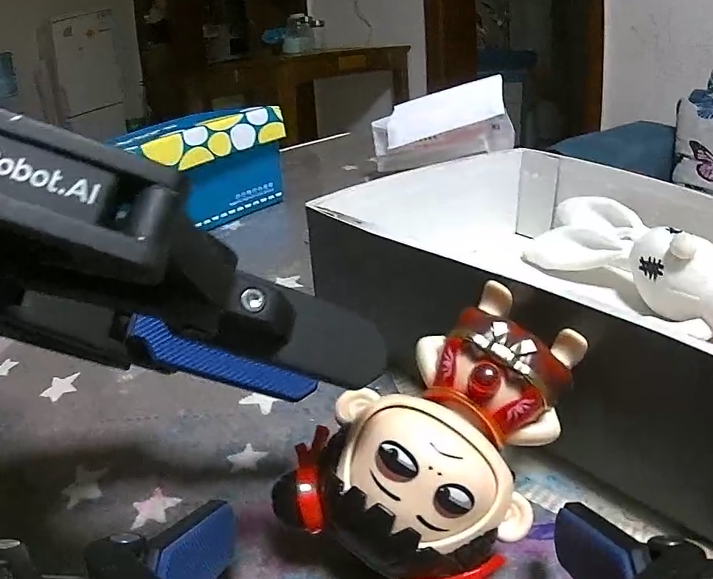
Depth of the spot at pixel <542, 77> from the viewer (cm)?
~337.7 centimeters
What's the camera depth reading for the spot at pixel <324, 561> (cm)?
~15.9 centimeters
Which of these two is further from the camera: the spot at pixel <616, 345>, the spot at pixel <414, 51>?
the spot at pixel <414, 51>
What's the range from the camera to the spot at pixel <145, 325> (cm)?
~14.9 centimeters
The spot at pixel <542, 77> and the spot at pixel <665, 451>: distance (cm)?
~374.2 centimeters
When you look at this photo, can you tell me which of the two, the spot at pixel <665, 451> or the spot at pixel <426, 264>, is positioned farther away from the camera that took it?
the spot at pixel <426, 264>
